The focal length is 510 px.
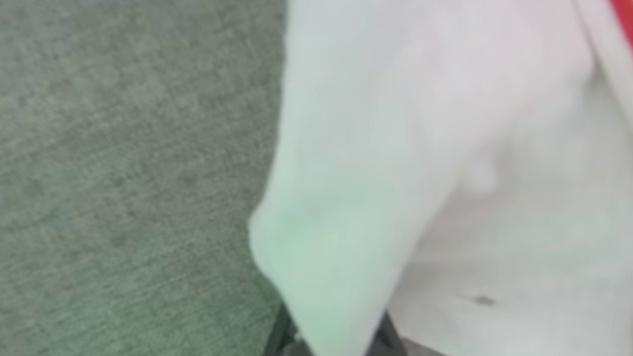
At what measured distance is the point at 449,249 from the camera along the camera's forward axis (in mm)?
90

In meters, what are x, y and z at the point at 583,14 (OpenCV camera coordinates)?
(0.044, -0.027, 0.082)

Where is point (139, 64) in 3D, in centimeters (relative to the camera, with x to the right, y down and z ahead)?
(-2.9, -1.9, 8.5)

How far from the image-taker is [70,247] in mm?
90

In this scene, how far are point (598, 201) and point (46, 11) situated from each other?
10.0 cm

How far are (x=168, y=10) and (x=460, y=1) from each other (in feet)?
0.155

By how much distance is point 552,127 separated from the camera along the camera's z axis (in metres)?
0.086

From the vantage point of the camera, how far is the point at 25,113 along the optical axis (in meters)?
0.086

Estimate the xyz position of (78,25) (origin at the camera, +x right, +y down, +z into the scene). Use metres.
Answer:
(-0.039, -0.025, 0.084)

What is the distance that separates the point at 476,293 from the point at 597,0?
2.16 inches

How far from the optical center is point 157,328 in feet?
0.307

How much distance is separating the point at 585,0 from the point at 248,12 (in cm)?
5.6

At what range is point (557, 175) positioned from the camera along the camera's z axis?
0.290 ft

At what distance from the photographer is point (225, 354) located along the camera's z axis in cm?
9.5

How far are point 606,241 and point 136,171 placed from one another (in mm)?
85

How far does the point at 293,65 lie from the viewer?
3.33 inches

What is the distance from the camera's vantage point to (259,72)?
0.085 meters

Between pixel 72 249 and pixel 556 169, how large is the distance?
87 millimetres
